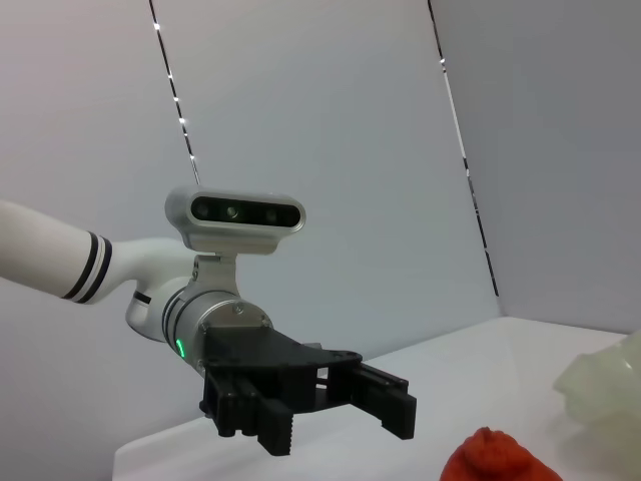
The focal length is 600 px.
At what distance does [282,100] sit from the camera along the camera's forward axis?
0.884m

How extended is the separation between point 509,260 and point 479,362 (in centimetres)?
20.7

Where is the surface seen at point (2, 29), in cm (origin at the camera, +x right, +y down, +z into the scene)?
(-42.1, -27.5, 79.2)

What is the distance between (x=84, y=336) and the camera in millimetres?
813

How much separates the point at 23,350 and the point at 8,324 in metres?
0.039

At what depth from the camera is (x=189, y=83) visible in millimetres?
853

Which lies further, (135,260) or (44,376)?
(44,376)

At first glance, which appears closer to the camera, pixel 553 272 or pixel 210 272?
pixel 210 272

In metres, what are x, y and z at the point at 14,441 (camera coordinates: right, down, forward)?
(-0.403, 0.258, 0.789)

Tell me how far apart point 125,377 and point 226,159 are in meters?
0.329

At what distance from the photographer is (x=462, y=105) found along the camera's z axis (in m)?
0.922

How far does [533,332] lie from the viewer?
0.840 metres

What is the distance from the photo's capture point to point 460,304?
0.952 meters

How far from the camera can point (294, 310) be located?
891 mm

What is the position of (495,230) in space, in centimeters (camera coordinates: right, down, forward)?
(25.6, -1.6, 92.6)

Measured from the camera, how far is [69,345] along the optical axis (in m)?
0.808

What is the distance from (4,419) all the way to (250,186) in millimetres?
442

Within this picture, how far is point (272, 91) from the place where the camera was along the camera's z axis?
2.891 ft

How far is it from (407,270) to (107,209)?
44.1 cm

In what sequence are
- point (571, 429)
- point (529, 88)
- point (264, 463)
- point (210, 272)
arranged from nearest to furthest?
point (210, 272), point (571, 429), point (264, 463), point (529, 88)

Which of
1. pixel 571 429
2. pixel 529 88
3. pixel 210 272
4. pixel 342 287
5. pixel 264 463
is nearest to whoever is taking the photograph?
pixel 210 272

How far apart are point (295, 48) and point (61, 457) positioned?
647 mm

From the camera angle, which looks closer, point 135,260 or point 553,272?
point 135,260
